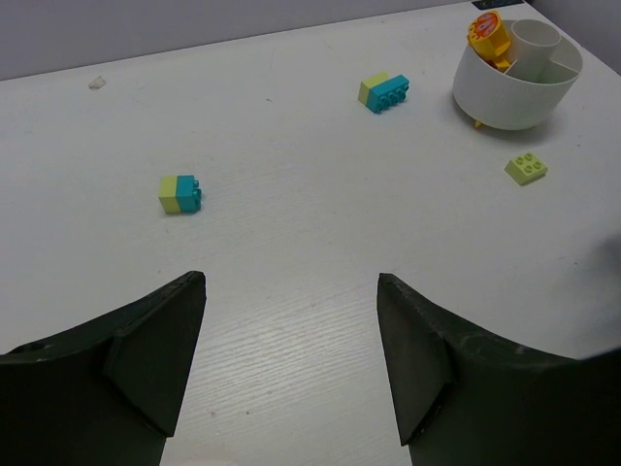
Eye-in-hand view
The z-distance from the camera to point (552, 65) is 50.4 centimeters.
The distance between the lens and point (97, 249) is 43.2 centimeters.
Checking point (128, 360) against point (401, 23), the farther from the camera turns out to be point (401, 23).
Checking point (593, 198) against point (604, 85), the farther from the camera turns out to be point (604, 85).
